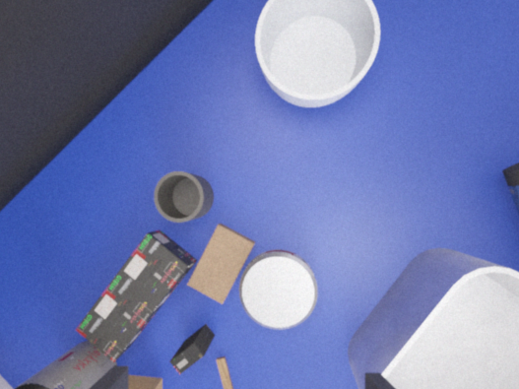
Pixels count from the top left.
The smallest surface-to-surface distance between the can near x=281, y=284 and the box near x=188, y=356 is 5.5 cm.
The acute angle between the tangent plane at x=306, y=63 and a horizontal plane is 0°.
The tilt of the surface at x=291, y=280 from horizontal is 0°.
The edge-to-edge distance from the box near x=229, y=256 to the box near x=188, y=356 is 3.7 cm.
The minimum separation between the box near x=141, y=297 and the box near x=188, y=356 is 4.7 cm.
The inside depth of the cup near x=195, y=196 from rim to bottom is 5.4 cm.
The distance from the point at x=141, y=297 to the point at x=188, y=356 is 8.3 cm.
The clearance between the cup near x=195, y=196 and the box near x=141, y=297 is 2.9 cm.
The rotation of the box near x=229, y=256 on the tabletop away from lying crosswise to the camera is 62°.
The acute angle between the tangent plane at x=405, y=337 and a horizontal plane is 89°.
